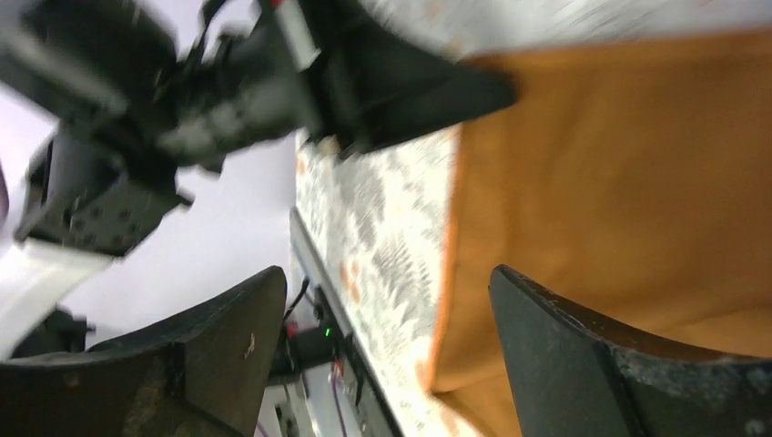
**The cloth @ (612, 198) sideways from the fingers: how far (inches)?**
3.6in to the right

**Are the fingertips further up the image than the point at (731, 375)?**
yes

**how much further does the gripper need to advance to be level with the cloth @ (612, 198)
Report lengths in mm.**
28mm

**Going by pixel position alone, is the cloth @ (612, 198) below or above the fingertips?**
above

